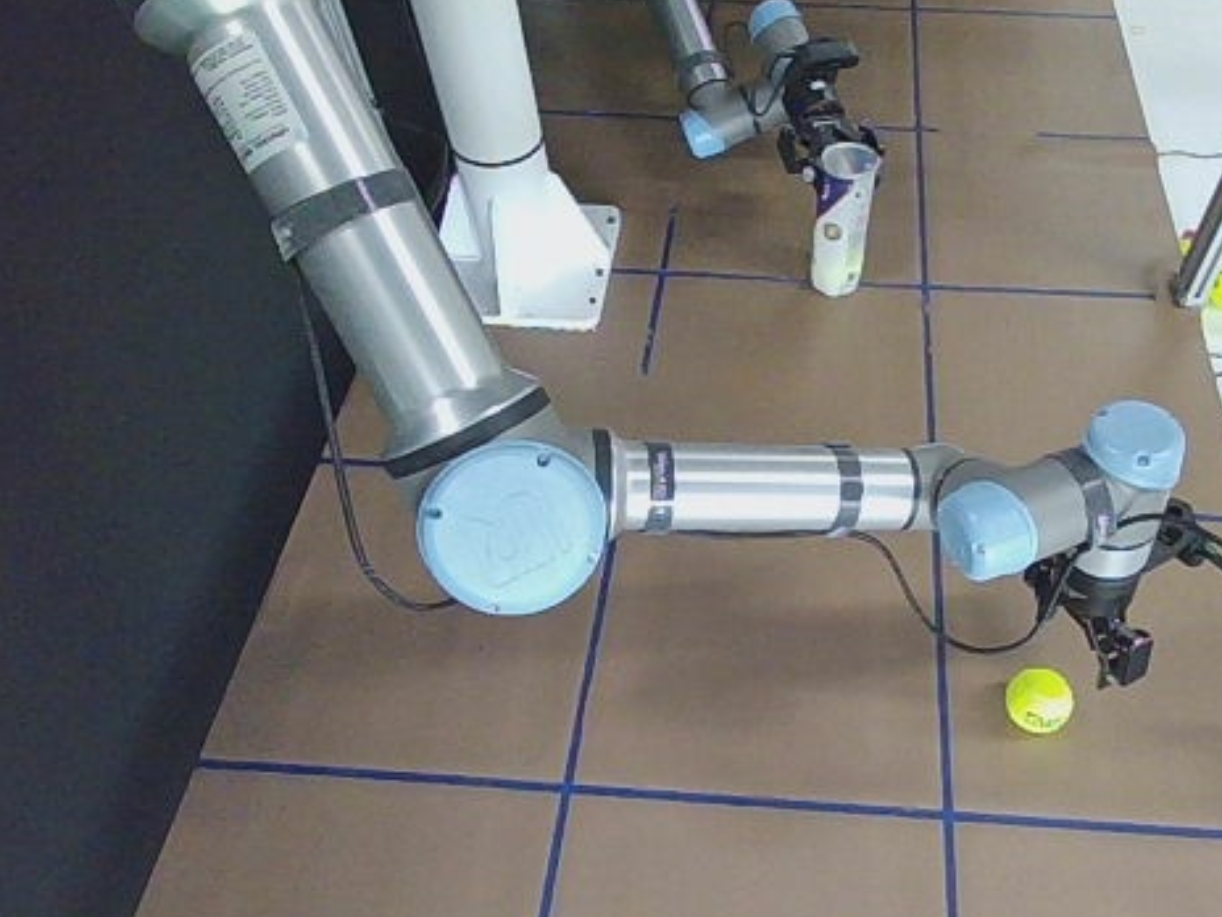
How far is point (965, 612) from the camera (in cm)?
114.3
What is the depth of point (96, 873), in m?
1.041
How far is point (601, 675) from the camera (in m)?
1.097
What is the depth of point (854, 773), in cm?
103.1
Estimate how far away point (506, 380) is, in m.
0.625
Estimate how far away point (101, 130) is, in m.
0.910
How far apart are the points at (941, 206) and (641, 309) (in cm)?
52.7
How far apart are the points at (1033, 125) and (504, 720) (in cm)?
135.2
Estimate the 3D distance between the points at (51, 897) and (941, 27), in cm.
194.0
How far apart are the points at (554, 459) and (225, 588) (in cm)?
84.8
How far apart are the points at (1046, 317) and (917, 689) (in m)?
0.641
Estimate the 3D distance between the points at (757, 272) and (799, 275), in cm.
6.5
